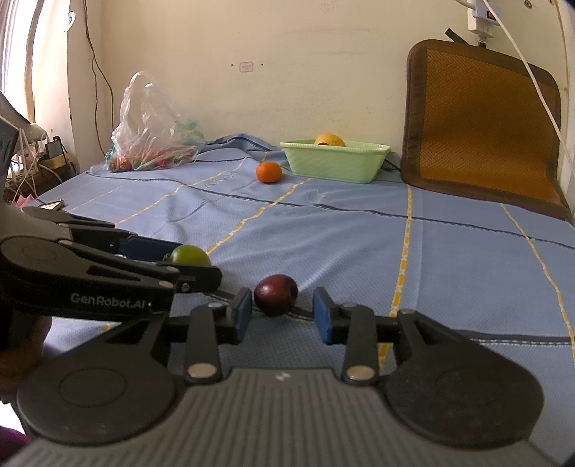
### Which has the larger depth value, the dark red fruit @ [275, 294] or the light green basket? Format: JSON
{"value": "light green basket"}

### Which has the larger depth value, the green fruit @ [190, 256] or the orange? Format: JSON
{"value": "orange"}

### Depth of the brown woven cushion from the viewer in m? No need to be exact. Format: JSON
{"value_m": 0.37}

### is the orange over 0.02 metres wide
Format: JSON
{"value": true}

